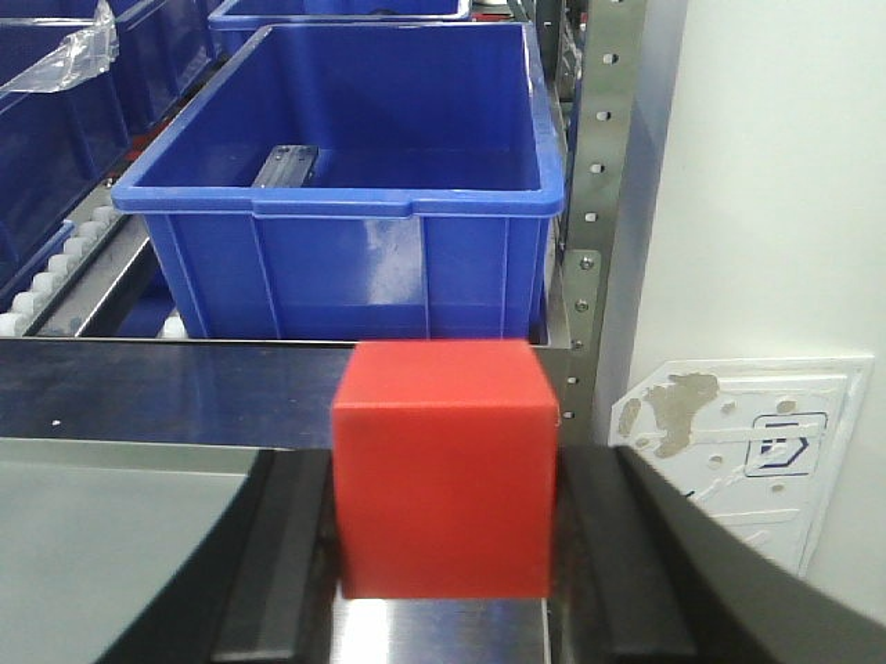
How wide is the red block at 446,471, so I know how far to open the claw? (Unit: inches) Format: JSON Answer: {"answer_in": 1.4}
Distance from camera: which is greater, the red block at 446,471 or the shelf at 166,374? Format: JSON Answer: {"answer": "shelf"}
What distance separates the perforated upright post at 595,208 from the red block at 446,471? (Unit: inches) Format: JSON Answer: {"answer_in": 23.7}
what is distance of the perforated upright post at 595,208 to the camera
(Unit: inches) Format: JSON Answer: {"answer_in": 26.6}
